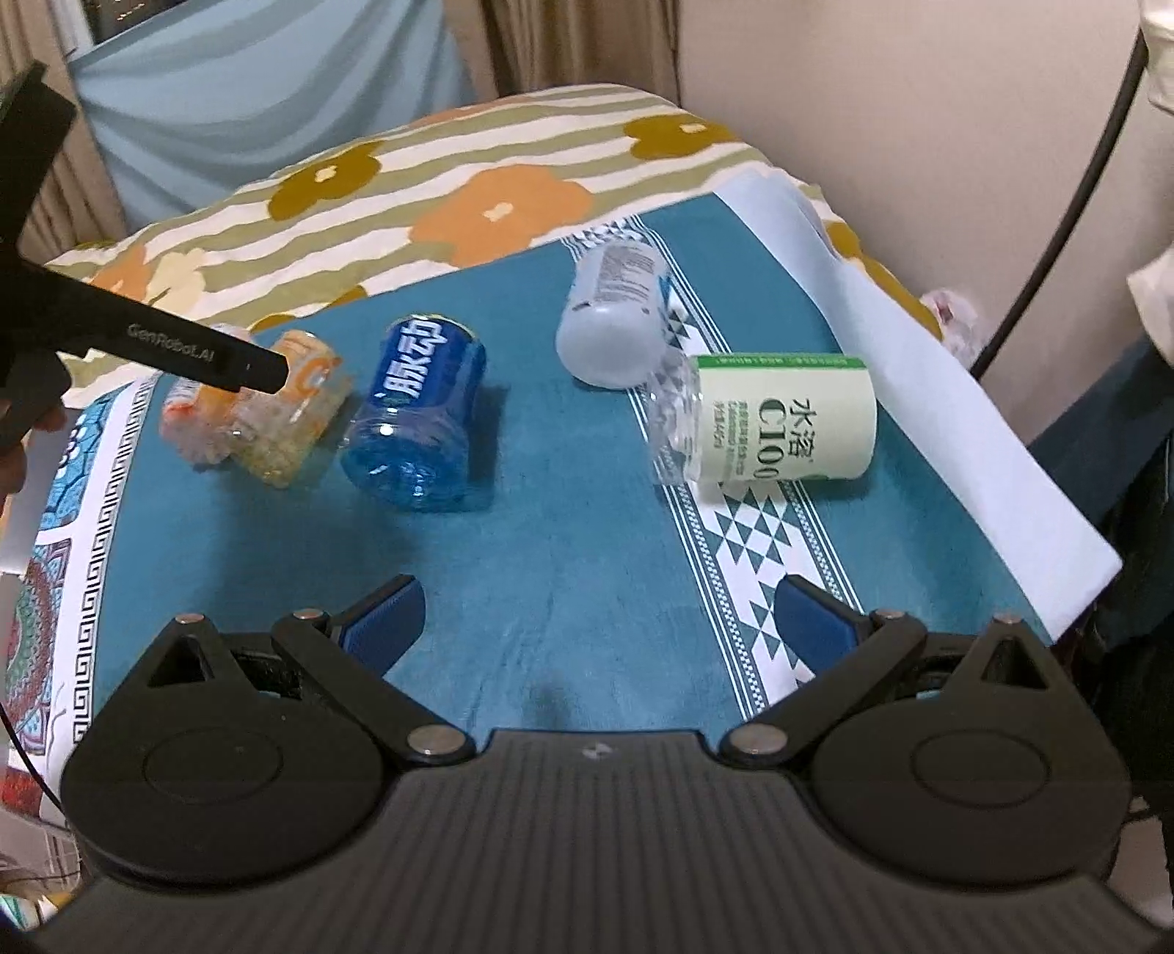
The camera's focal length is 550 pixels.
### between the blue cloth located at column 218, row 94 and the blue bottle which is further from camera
the blue cloth

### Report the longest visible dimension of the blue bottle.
around 0.103 m

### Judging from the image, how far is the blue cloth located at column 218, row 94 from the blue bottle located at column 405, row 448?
around 1.557 m

